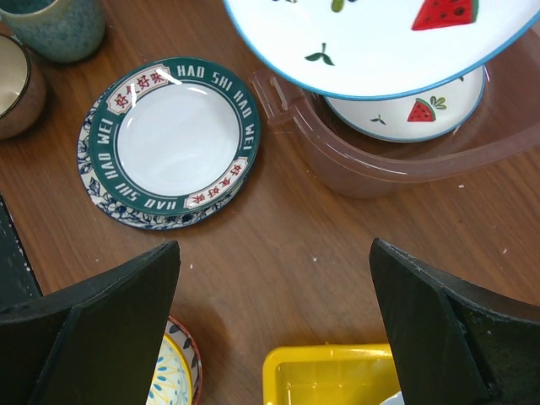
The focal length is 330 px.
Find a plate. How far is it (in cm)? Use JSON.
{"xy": [175, 128], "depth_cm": 40.2}
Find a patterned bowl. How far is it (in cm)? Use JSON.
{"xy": [171, 386], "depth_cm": 30.2}
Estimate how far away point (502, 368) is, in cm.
6.3
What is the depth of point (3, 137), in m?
0.389
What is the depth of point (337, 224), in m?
0.383
